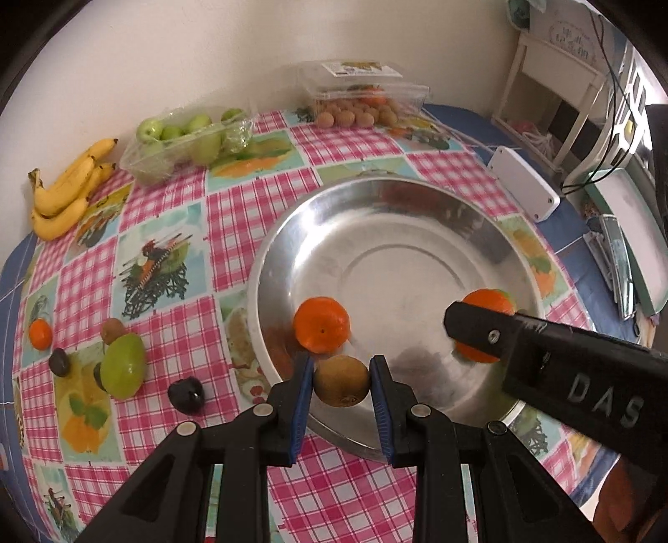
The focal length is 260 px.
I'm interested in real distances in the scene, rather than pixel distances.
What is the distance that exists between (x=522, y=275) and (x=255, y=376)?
0.791 feet

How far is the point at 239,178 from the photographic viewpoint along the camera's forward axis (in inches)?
10.21

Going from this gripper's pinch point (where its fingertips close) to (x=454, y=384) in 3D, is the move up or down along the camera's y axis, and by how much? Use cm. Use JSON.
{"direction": "down", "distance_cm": 3.5}

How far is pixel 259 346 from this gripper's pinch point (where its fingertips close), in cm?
5.1

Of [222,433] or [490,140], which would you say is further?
[490,140]

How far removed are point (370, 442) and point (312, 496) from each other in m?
0.063

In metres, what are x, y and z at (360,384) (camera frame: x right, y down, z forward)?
(0.010, 0.042, 0.114)

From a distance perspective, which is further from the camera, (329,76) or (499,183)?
(499,183)

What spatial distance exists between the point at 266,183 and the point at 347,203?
10.1 cm

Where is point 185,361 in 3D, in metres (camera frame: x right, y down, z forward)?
(-0.120, 0.053, 0.172)

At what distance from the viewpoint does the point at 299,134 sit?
31.6cm

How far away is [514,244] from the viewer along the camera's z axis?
7.89 inches

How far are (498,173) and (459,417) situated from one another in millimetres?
338

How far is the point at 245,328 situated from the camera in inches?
7.39

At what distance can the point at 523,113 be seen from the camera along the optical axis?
0.427 m

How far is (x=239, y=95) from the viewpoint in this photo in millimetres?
307

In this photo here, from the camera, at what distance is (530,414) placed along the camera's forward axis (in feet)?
0.530

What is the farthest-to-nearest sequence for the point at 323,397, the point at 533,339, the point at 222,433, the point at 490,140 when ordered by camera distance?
the point at 490,140
the point at 323,397
the point at 222,433
the point at 533,339

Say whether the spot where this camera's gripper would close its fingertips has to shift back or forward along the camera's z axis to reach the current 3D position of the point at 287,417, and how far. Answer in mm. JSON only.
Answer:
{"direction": "back", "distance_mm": 52}

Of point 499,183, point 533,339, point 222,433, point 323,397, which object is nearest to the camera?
point 533,339

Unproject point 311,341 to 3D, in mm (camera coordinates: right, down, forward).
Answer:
(-17, 30, 161)

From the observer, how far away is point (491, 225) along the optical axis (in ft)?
0.692

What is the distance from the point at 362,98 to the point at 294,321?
30.7 centimetres

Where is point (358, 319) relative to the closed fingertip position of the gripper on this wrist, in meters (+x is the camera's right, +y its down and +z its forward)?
(0.016, -0.015, 0.065)

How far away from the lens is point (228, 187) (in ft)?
0.831

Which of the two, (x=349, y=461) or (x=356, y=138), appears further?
(x=356, y=138)
